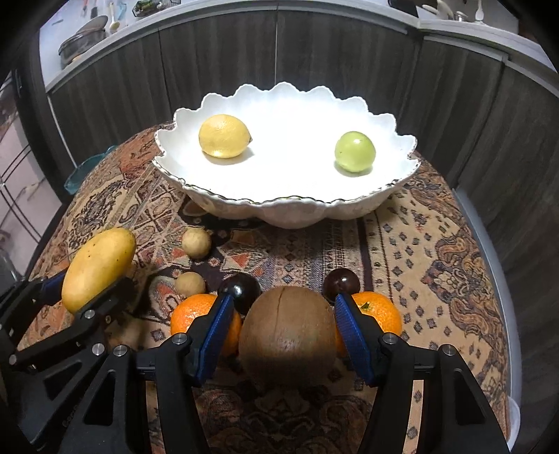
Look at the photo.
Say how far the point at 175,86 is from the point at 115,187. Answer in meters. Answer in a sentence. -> The direct distance between the point at 175,86 and the point at 115,187 works out to 0.604 m.
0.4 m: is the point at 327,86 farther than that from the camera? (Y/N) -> Y
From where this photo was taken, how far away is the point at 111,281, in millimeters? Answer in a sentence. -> Measured from the camera, the point at 111,281 is 107 mm away.
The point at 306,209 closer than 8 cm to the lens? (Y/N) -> N
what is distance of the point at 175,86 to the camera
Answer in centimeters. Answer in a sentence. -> Measured from the camera, the point at 175,86 is 56.0 cm away.
